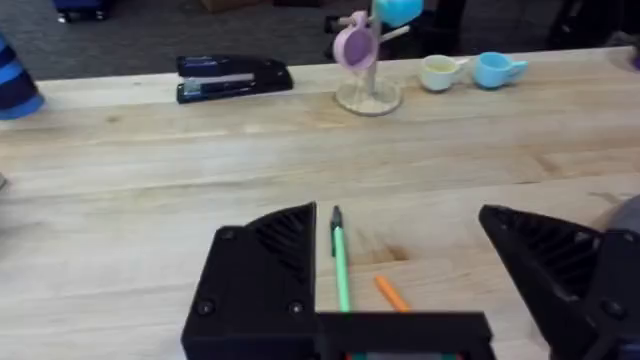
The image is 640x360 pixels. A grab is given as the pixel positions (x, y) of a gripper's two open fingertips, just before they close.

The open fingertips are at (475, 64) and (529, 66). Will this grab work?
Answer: No

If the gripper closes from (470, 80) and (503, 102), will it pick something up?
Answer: No

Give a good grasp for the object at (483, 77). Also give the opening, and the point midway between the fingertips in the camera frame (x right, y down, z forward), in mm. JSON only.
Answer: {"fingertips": [[467, 73], [523, 79]], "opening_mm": 89, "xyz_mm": [293, -176, 599]}

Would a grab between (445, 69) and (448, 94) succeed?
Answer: Yes

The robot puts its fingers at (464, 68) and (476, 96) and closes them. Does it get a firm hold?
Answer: No

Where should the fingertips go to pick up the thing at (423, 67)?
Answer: [[412, 77], [464, 84]]

